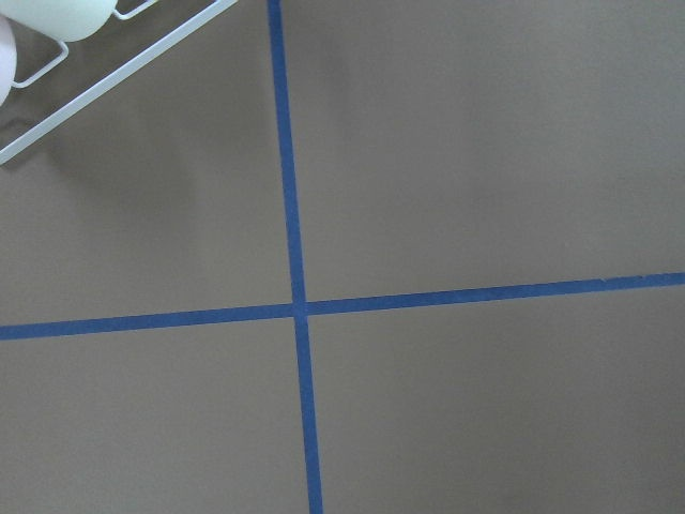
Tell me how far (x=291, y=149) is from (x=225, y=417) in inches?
7.84

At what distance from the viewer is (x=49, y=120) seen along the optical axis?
34.4 cm

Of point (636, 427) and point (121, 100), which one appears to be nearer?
point (121, 100)

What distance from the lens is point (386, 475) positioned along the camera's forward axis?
364 millimetres

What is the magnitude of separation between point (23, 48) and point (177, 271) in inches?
7.48

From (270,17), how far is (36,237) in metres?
0.23

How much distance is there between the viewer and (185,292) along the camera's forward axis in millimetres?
356

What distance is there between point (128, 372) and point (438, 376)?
0.731 feet

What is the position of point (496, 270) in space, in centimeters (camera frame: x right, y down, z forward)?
(11.4, 0.8, 37.3)

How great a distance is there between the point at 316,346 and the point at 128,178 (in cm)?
18.0

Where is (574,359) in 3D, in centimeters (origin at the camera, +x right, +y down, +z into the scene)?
(17.5, 7.5, 37.6)

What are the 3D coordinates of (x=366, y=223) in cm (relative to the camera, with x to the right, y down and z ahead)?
(1.7, -2.7, 36.6)

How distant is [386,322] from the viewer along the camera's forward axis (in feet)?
1.20

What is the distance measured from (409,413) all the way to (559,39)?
0.30 meters

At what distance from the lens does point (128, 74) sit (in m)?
0.35

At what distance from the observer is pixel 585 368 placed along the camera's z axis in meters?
0.38

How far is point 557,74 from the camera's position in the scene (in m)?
0.38

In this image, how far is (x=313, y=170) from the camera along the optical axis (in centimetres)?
36.4

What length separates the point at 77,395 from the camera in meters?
0.35
